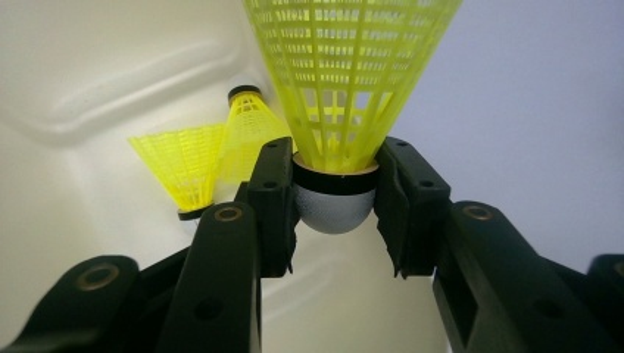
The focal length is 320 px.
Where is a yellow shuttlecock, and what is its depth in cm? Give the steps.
Position in the image: (178, 153)
Opposite edges: (176, 131), (190, 219)
Size in pixels = √((190 − 176)² + (219 − 131)²) = 89 px
Physical size ≈ 6.2 cm
Depth = focal length × physical size ÷ size in pixels = 320 × 6.2 ÷ 89 = 22.3 cm
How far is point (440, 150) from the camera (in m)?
0.28
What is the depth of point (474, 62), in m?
0.29
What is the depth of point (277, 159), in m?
0.10
